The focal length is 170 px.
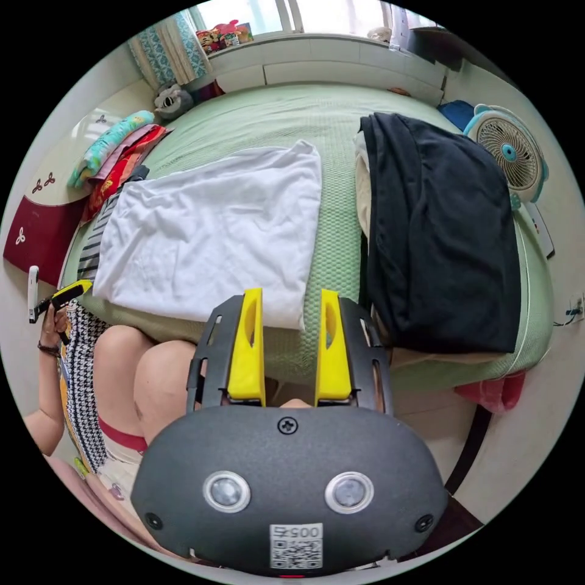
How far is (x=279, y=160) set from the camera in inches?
11.62

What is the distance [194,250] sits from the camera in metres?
0.266

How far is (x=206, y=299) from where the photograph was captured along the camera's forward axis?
238 millimetres

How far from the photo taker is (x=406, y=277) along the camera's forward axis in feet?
0.368

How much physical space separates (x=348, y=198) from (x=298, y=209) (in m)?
0.085

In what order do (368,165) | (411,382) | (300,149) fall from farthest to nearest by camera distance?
(300,149), (411,382), (368,165)

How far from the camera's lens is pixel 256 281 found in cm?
23.4

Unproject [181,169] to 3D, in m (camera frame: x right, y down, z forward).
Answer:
(-0.324, -0.367, 0.346)

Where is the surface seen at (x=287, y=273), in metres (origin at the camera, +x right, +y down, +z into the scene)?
(-0.008, -0.032, 0.230)

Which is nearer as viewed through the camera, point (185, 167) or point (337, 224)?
point (337, 224)

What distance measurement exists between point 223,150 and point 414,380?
657mm

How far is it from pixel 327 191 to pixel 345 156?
122mm

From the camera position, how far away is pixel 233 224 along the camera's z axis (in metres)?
0.269

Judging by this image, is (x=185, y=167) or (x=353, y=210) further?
(x=185, y=167)

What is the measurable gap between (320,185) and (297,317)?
0.228 meters

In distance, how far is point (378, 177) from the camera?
0.487 ft

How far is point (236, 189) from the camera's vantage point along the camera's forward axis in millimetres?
289
